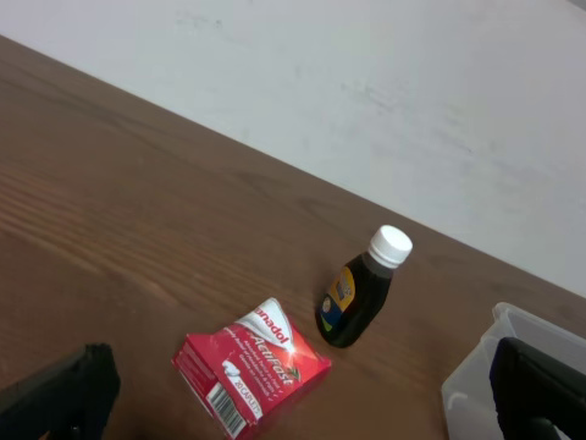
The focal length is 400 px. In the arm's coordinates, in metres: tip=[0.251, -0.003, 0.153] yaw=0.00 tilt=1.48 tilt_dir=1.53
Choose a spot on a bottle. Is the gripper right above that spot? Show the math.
Bottle: at (349, 304)
Going straight down, the gripper lands: below the image
Gap right in the image: about 0.106 m
Gap up in the image: about 0.178 m
Image right, in the arm's axes = (cos(yaw), sin(yaw)) = (cos(0.00), sin(0.00)) = (1.000, 0.000)
Image up, in the arm's axes = (-sin(yaw), cos(yaw)) = (0.000, 1.000)
Move = gap right * image right + gap up * image up = 0.106 * (1.000, 0.000) + 0.178 * (0.000, 1.000) = (0.106, 0.178) m
Goal = tip + move = (0.251, -0.003) + (0.106, 0.178) = (0.357, 0.175) m
Distance to move = sqrt(0.106^2 + 0.178^2) = 0.207 m
Lined up (within 0.02 m)? 0.207 >= 0.02, so no
